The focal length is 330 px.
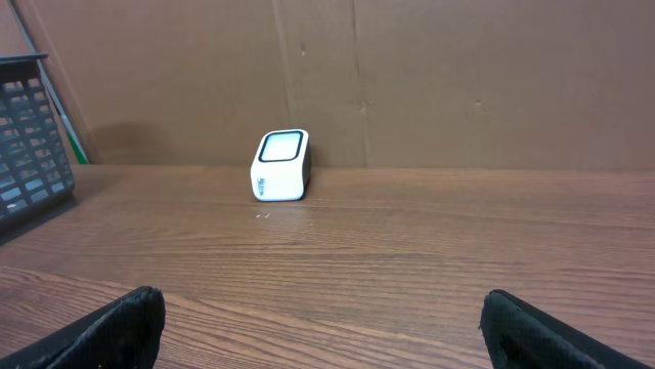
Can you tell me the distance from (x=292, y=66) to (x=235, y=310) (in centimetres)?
44.1

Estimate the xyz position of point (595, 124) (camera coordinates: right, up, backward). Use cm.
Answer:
(41.0, 8.9, -49.8)

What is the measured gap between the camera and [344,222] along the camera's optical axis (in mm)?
479

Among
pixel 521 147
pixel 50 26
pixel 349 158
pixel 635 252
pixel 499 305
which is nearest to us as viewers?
pixel 499 305

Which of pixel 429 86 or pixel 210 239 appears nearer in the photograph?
pixel 210 239

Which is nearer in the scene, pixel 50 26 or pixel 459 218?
pixel 459 218

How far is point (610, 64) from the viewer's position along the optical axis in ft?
1.507

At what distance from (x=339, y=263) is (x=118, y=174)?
678mm

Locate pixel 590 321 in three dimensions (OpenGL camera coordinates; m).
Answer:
(0.230, -0.120, -0.285)

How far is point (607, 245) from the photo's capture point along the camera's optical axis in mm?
366

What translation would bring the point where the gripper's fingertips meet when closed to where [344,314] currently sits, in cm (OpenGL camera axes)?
(2.0, -9.5, -23.3)

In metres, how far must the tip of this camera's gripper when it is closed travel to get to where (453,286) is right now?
0.290

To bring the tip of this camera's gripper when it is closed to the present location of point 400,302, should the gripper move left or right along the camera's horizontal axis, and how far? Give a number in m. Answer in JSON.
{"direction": "right", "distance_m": 0.076}

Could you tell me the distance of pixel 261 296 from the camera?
365mm

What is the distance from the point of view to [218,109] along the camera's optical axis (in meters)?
0.717

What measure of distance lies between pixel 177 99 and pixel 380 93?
460 millimetres

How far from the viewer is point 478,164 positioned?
1.909 feet

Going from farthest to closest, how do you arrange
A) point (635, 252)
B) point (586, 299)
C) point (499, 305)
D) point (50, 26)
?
1. point (50, 26)
2. point (635, 252)
3. point (586, 299)
4. point (499, 305)

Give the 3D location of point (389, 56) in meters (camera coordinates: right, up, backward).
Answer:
(0.108, 0.210, -0.551)

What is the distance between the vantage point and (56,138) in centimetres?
60.7

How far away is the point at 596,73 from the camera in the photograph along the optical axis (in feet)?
1.539

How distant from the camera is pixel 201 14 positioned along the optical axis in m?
0.633

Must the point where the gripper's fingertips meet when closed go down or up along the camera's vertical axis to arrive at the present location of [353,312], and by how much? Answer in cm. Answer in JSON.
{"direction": "down", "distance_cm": 9.3}

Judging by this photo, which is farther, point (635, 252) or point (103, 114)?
point (103, 114)

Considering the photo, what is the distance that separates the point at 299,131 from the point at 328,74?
115 millimetres

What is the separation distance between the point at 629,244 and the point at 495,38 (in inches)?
12.63

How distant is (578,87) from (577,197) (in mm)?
163
